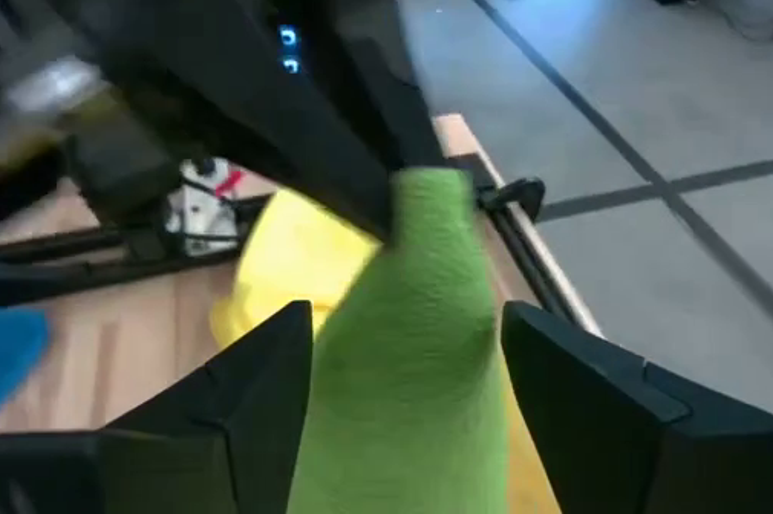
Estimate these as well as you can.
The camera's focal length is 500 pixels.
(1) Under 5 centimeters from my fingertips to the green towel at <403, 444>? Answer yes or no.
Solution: yes
